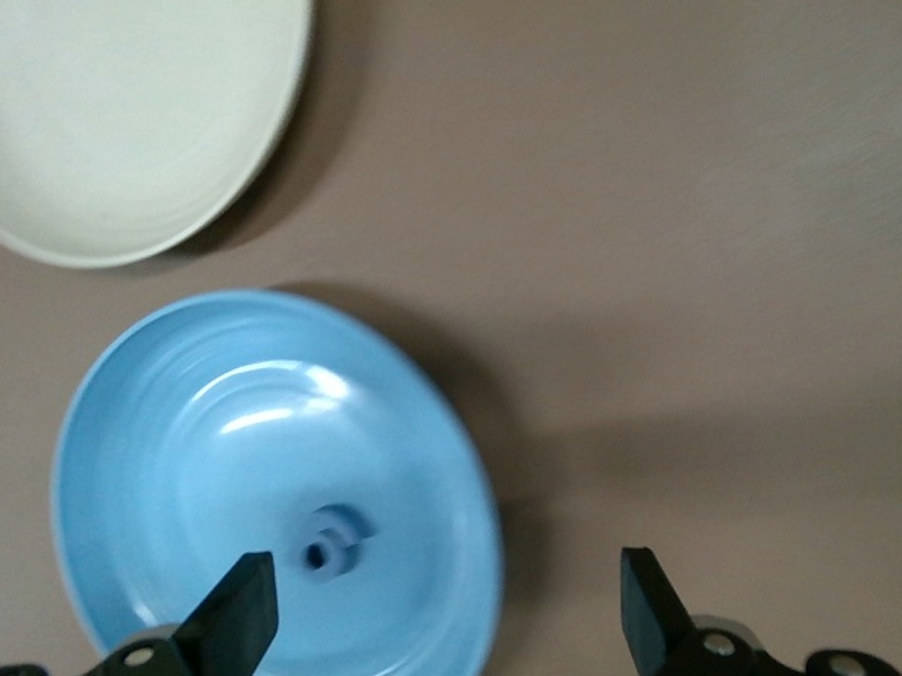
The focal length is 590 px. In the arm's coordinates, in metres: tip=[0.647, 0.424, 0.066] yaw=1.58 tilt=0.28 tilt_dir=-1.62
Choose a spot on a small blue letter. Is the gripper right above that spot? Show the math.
Small blue letter: pixel (328, 546)
Where the gripper would land: (505, 483)
Offset right in the picture ≈ -0.067 m
Offset up in the picture ≈ -0.025 m
Picture right, in the arm's axes = (cos(yaw), sin(yaw)) = (cos(1.58), sin(1.58)) = (-0.009, 1.000)
Picture up, in the arm's axes = (-sin(yaw), cos(yaw)) = (-1.000, -0.009)
Move = offset right × picture right + offset up × picture up = -0.067 × (-0.009, 1.000) + (-0.025) × (-1.000, -0.009) = (0.026, -0.067) m
Goal = tip + move = (0.647, 0.424) + (0.026, -0.067) = (0.673, 0.357) m
Distance to move = √(0.026² + (-0.067)²) = 0.072 m
Lined up (within 0.02 m)? 0.072 ≥ 0.02, so no
